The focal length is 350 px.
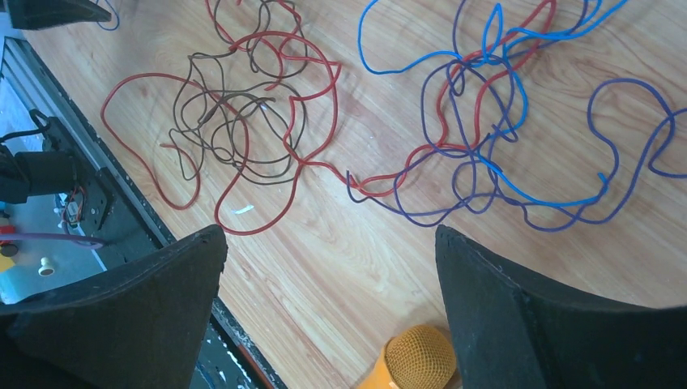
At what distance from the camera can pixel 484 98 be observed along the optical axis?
8.97 inches

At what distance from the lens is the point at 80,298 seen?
73 millimetres

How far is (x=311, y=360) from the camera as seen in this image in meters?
0.334

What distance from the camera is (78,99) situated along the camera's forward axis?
0.509 m

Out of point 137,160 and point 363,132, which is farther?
point 137,160

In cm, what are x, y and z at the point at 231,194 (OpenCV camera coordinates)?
(-11.4, 0.2, 36.4)

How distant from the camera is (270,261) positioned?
347mm

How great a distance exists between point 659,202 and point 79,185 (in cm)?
64.9

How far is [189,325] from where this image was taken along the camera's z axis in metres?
0.114

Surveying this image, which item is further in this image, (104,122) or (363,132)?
(104,122)

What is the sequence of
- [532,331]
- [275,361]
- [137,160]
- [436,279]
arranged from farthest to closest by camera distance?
[137,160]
[275,361]
[436,279]
[532,331]

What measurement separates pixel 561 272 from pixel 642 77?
0.119 meters

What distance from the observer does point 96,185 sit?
491mm

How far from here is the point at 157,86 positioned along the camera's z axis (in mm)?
406

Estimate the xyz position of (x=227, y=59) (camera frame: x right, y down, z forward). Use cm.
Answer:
(-11.2, -13.2, 34.4)

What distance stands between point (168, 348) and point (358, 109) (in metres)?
0.218

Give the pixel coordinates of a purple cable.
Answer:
(458,206)

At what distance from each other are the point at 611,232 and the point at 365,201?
161 millimetres

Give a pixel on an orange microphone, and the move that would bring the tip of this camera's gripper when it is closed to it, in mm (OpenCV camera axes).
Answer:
(417, 356), offset (58, 92, 82)

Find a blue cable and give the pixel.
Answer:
(502,64)
